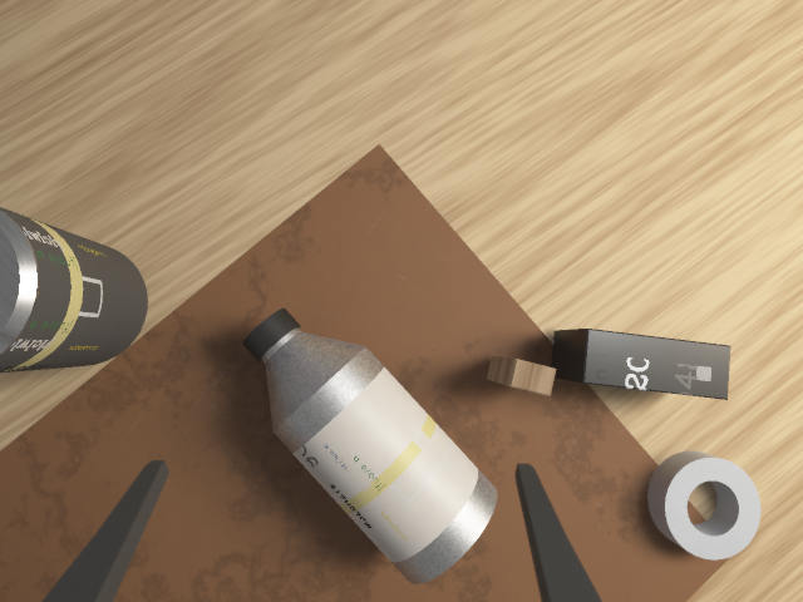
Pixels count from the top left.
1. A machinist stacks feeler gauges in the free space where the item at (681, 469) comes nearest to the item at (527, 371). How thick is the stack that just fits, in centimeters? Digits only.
10.0
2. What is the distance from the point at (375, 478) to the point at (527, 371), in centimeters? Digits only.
9.5
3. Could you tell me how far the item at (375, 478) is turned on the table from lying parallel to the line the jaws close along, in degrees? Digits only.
47
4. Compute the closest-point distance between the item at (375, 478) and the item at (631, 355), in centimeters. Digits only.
7.2
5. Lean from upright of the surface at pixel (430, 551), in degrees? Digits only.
74
